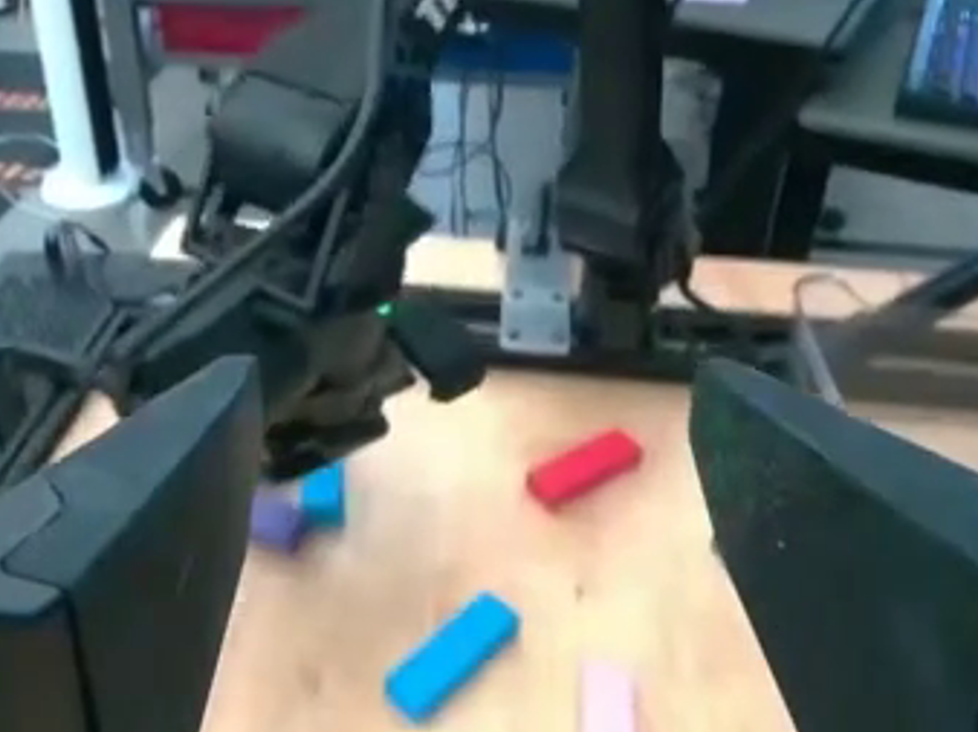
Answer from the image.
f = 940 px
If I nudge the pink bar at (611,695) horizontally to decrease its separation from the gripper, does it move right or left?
Left
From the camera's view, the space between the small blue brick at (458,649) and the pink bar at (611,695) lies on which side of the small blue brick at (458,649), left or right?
Right
